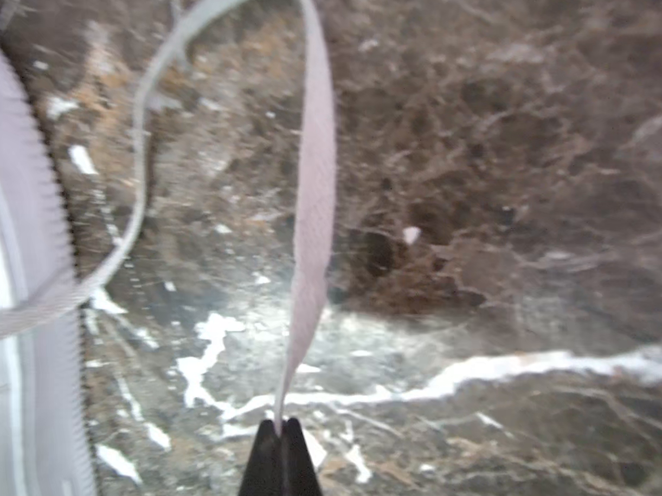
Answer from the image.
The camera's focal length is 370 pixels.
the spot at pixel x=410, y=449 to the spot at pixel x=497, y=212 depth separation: 3.1 cm
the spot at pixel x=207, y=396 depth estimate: 15.0 cm
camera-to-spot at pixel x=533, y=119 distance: 9.8 cm
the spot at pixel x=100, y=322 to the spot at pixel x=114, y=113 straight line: 8.7 cm
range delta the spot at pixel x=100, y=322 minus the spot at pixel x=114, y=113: 3.2 cm
